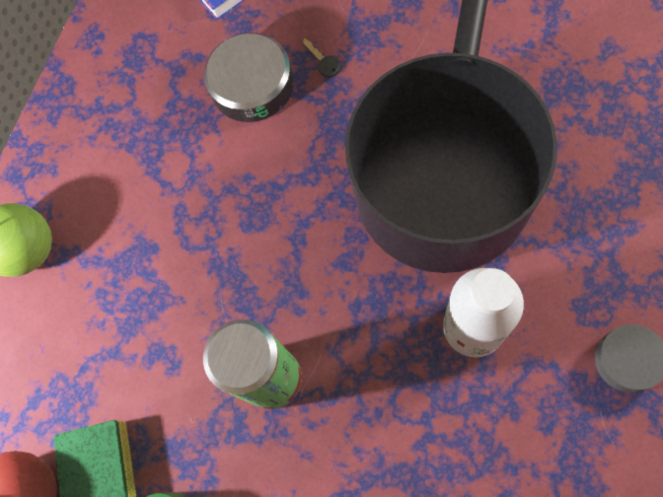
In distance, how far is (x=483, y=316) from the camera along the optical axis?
1.633 feet

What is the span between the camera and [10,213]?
0.621 meters

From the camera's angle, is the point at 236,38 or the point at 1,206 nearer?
the point at 1,206

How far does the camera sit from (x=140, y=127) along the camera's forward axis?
2.304 feet

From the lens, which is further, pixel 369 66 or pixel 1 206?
pixel 369 66

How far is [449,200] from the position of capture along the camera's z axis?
643 millimetres

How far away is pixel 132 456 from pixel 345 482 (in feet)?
0.614

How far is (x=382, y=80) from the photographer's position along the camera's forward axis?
586 millimetres

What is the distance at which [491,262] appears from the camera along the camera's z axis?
0.625 metres

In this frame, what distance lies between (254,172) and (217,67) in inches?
4.23

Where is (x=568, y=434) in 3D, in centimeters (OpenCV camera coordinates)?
(19.7, 15.4, 57.5)

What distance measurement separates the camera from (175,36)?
731mm

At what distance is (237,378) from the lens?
480 millimetres

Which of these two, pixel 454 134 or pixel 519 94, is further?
pixel 454 134

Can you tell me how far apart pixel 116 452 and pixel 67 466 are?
0.142 feet

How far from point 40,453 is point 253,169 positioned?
321 mm

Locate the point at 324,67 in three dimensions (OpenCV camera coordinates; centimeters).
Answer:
(-0.7, -18.3, 69.9)

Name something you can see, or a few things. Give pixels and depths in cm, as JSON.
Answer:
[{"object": "pot", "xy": [450, 155], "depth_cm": 65.6}, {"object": "key", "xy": [324, 61], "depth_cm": 70.1}, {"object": "can", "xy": [252, 365], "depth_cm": 48.2}, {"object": "bottle", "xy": [481, 312], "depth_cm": 49.6}]
